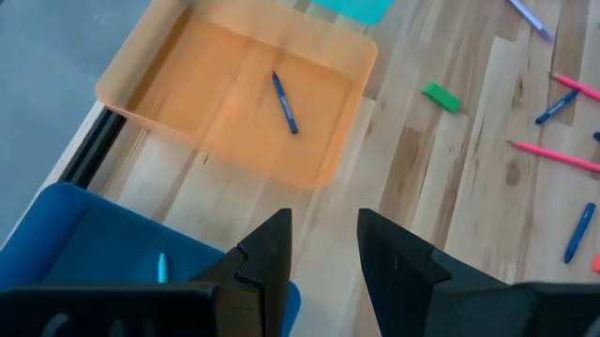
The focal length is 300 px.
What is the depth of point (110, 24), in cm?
140.5
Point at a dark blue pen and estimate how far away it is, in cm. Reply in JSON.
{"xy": [276, 79], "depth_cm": 39.2}
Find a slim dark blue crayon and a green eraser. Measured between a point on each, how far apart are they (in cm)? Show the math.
Slim dark blue crayon: at (572, 95), depth ≈ 42.2 cm
Green eraser: at (434, 90), depth ≈ 40.5 cm
Offset across the image ≈ 20.2 cm
Depth offset = 42.2 - 40.5 = 1.7 cm
Distance = sqrt(offset across the image^2 + depth offset^2) = sqrt(20.2^2 + 1.7^2) = 20.3 cm
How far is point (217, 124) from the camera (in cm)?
37.2
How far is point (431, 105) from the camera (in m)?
0.404
